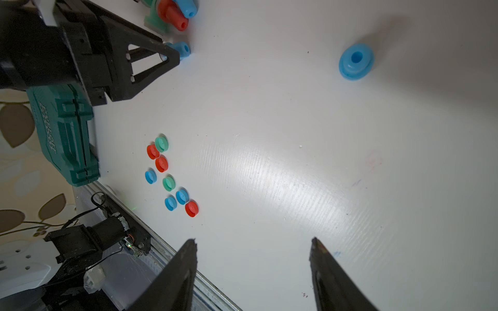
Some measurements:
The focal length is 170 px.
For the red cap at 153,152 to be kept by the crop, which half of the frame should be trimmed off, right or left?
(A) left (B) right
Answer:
B
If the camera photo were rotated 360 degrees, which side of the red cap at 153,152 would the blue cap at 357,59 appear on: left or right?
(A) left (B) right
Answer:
B
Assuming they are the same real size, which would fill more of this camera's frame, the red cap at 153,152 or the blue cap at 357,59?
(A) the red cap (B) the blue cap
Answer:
B
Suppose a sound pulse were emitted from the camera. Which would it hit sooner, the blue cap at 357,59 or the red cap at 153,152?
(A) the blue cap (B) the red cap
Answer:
A
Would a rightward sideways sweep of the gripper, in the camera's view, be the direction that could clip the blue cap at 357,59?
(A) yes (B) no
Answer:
A
